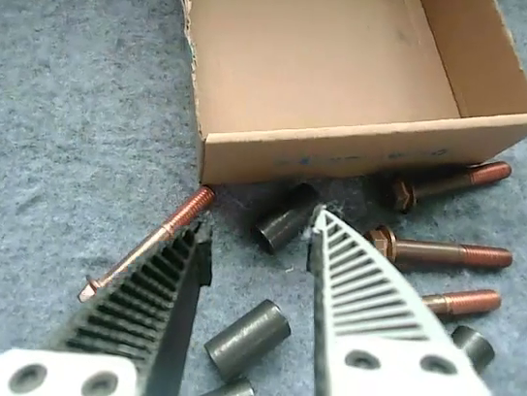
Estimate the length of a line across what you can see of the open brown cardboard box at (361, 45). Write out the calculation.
Actual size: about 16.1 cm
Opposite edges: (193, 57), (510, 36)
Apparent size = sqrt((510 - 193)^2 + (57 - 36)^2) = 318 px
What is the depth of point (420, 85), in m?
0.25
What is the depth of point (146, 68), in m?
0.24
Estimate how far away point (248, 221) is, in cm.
21.2
